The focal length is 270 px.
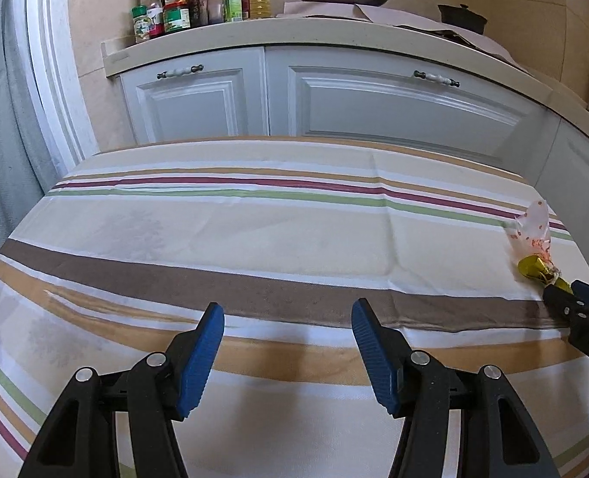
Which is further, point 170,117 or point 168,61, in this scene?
point 170,117

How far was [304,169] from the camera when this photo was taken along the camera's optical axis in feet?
0.896

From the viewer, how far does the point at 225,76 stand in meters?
0.501

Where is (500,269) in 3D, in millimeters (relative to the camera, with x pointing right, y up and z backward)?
(177, -26, -174)

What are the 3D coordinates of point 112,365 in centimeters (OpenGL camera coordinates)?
(-11.1, -7.8, -11.9)

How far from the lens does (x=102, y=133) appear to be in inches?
19.48

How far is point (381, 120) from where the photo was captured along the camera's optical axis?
1.862 ft

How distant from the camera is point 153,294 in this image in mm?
160

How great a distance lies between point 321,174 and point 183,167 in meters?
0.159

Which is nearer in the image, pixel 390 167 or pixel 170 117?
pixel 390 167

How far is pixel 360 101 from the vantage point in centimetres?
53.9

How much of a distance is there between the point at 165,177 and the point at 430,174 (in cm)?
30.7

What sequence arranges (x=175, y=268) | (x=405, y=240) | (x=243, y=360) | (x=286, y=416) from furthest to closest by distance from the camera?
1. (x=405, y=240)
2. (x=175, y=268)
3. (x=243, y=360)
4. (x=286, y=416)

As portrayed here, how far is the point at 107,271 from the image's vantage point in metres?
0.171

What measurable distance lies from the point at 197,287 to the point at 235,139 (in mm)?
237

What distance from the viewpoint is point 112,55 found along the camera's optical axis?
16.51 inches

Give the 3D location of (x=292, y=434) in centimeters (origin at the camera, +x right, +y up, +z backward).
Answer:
(0.0, -9.5, -10.3)

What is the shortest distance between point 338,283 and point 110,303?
0.162 m

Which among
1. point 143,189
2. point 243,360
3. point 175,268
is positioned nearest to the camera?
point 243,360

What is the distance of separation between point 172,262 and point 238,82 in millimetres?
500

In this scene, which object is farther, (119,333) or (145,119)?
(145,119)

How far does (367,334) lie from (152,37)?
75.2cm

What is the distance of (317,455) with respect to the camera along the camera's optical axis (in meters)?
0.094
